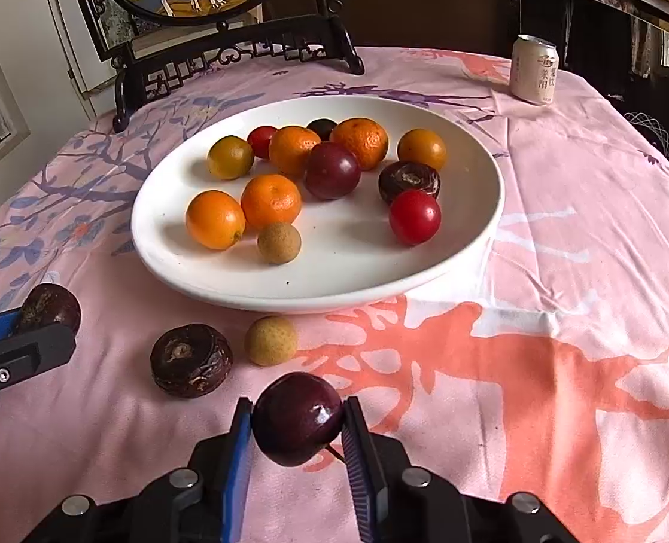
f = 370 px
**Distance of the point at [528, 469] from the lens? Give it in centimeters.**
The camera is 12.8 centimeters from the point at [528, 469].

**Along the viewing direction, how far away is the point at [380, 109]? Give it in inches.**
Maybe 12.4 inches.

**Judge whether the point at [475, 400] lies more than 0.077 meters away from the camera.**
Yes.

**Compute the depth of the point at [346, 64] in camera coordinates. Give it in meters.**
Roughly 0.546 meters.

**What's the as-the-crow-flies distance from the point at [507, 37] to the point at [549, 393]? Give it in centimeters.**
117.8 centimeters

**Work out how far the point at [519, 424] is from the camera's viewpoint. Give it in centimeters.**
Approximately 14.1 centimeters.

